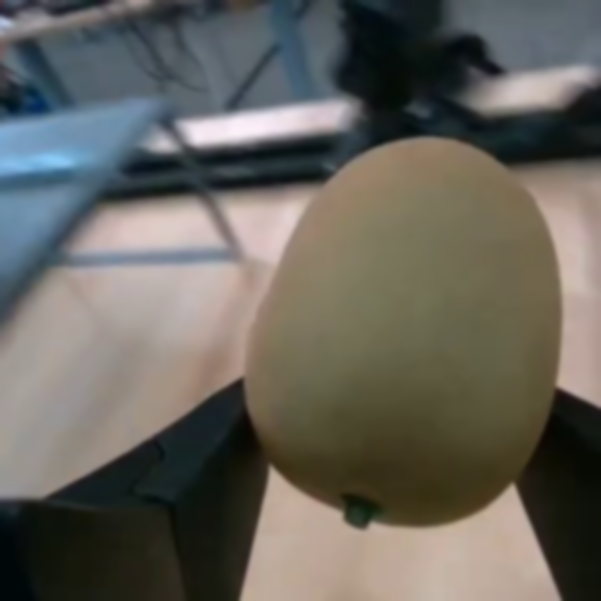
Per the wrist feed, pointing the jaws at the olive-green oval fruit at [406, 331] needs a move up.
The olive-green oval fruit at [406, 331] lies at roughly three inches from the camera.
